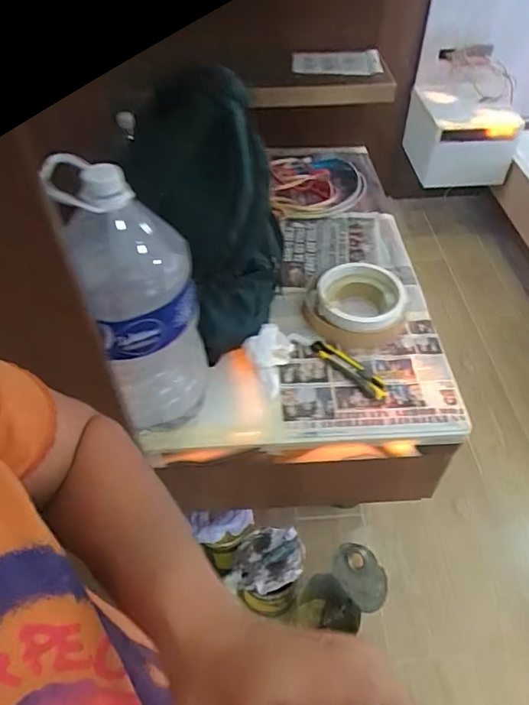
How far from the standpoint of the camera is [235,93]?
73.9cm

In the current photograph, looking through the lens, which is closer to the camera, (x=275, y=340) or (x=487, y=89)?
(x=275, y=340)

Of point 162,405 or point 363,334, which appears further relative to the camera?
point 363,334

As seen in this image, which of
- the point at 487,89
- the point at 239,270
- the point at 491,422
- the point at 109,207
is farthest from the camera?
the point at 487,89

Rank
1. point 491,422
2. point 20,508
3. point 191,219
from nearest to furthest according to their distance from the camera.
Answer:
point 20,508, point 191,219, point 491,422

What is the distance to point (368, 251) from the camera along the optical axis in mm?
1152

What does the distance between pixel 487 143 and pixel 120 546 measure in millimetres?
2329

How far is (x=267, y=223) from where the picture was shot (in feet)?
3.120

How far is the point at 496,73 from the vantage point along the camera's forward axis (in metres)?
2.161

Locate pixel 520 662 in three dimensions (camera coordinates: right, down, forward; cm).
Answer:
(69.2, 83.6, 138.8)

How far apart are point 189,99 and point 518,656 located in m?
1.575

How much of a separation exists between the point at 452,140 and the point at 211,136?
5.501 ft

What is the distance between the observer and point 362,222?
119.7 cm

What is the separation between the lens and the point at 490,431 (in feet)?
6.300

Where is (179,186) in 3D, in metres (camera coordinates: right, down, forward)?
(-0.173, -0.337, 1.048)

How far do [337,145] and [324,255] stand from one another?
44.4cm

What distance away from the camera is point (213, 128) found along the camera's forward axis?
2.622 ft

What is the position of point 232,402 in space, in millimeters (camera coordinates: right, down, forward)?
(-54, 83, 848)

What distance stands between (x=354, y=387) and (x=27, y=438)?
0.628 meters

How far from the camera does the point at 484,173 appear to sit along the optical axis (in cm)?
226.6

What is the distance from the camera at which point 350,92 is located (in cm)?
117.3

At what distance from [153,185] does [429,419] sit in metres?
0.745

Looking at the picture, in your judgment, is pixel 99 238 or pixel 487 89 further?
pixel 487 89
